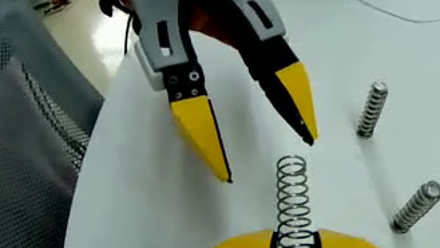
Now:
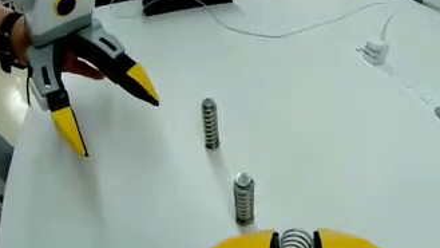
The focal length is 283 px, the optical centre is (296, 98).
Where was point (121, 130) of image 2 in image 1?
[251, 98]
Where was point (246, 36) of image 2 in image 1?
[382, 15]
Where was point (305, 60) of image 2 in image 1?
out of view
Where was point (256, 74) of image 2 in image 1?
[400, 59]
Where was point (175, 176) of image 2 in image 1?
[322, 164]
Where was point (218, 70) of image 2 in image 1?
[359, 47]
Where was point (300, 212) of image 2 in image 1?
out of view
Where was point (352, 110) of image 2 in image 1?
out of view
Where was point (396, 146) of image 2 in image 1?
out of view
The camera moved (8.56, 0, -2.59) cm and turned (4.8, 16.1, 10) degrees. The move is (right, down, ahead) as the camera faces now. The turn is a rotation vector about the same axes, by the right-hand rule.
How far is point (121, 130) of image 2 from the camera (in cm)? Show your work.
In image 1: (251, 98)
Lens distortion: too large to triangulate
Depth by eye ≈ 28.2 cm
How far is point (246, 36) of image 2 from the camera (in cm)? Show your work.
In image 1: (382, 15)
Lens distortion: too large to triangulate
Depth by eye ≈ 51.9 cm
